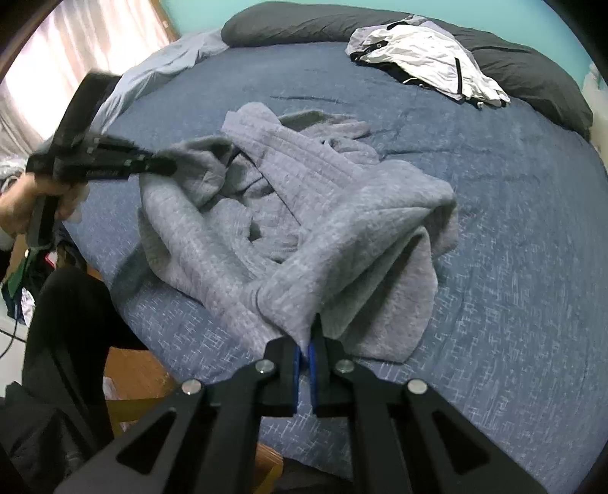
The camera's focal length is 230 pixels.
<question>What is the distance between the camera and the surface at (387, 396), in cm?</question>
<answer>6.6 centimetres</answer>
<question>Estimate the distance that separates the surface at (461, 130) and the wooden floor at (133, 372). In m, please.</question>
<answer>1.602 metres</answer>
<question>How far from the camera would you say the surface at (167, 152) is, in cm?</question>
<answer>20.1 centimetres</answer>
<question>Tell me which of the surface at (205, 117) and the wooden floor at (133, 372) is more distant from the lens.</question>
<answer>the wooden floor at (133, 372)</answer>
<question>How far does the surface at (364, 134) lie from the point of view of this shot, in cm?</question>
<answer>34.3 centimetres</answer>
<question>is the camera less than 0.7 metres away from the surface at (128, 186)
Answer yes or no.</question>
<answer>yes</answer>
